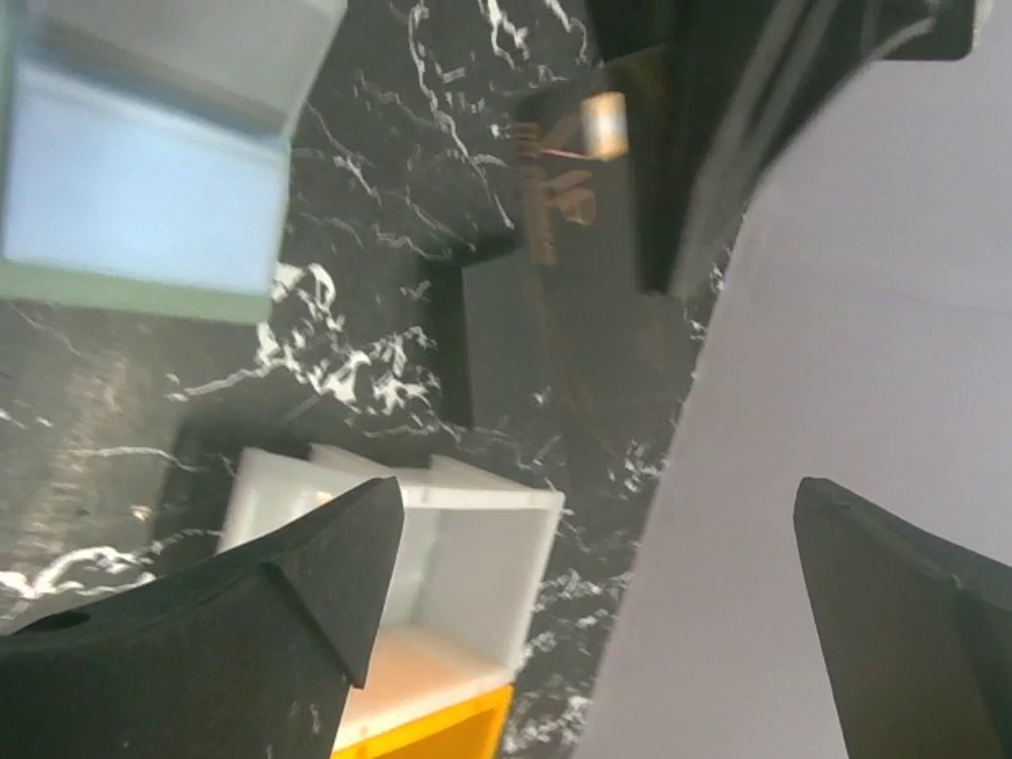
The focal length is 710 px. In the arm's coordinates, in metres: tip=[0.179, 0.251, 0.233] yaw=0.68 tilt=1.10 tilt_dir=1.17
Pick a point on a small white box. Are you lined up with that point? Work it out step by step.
Small white box: pixel (454, 632)
Where the gripper would land, going straight down: (47, 321)
Gap right in the image ~ 0.138 m
Gap up in the image ~ -0.235 m
Image right, in the arm's axes = (cos(yaw), sin(yaw)) = (cos(0.68), sin(0.68)) = (0.778, 0.629)
Image up, in the arm's axes = (-sin(yaw), cos(yaw)) = (-0.629, 0.778)
Move = gap right * image right + gap up * image up = 0.138 * (0.778, 0.629) + (-0.235) * (-0.629, 0.778) = (0.255, -0.096) m
New position = tip + move = (0.179, 0.251) + (0.255, -0.096) = (0.434, 0.155) m
Distance to move = sqrt(0.255**2 + (-0.096)**2) = 0.272 m
Lined up (within 0.02 m)? 0.272 >= 0.02, so no
